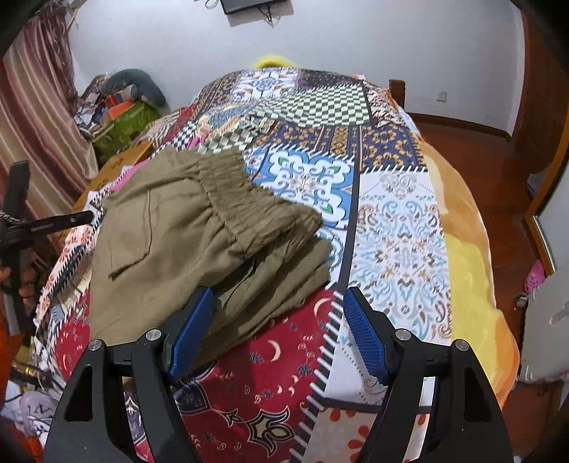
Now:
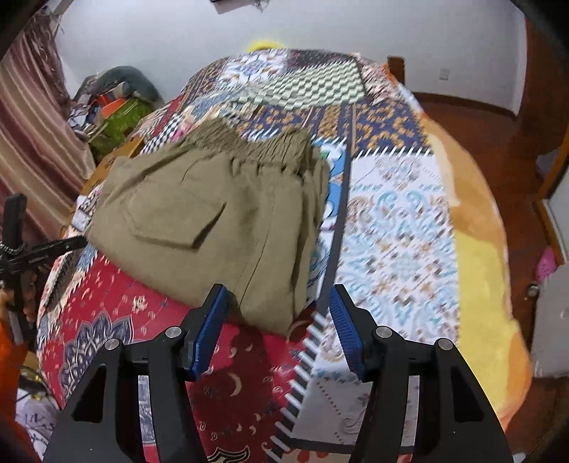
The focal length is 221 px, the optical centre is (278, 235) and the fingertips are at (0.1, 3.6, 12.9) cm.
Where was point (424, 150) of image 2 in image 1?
[420, 168]
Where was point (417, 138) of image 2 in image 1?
[414, 157]
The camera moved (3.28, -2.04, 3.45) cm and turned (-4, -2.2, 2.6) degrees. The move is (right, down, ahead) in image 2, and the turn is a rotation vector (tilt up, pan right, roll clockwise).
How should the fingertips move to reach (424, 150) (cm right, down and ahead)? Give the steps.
Match in image 1: (420, 168)
Lens distortion: too large to triangulate
Estimated depth ≈ 19.1 cm
Right of the camera ≈ 16.2 cm
Down from the camera ≈ -9.4 cm
From the fingertips = (right, down, depth) − fingertips = (16.2, -9.4, 19.1) − (0.1, 3.6, 12.9) = (16.1, -13.0, 6.2) cm
Would closing now pinch that exact spot? no
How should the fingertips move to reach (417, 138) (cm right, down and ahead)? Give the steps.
Match in image 1: (414, 157)
Lens distortion: too large to triangulate
Estimated depth ≈ 20.1 cm
Right of the camera ≈ 16.3 cm
Down from the camera ≈ -11.4 cm
From the fingertips = (right, down, depth) − fingertips = (16.3, -11.4, 20.1) − (0.1, 3.6, 12.9) = (16.2, -15.0, 7.2) cm
Would closing now pinch that exact spot? no
